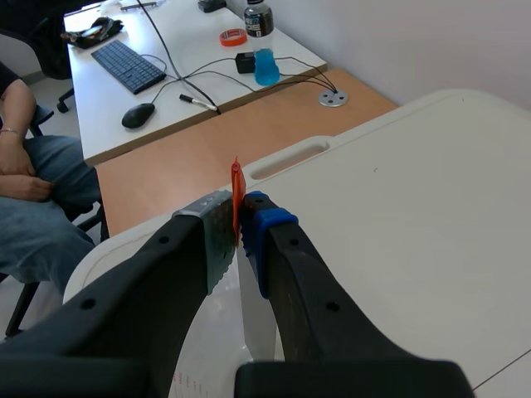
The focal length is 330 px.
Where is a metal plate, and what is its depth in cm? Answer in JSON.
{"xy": [330, 99], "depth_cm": 81.4}
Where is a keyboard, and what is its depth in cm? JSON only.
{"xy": [133, 70], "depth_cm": 101.6}
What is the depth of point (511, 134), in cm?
35.8
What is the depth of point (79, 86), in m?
1.03
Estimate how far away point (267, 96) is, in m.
0.87
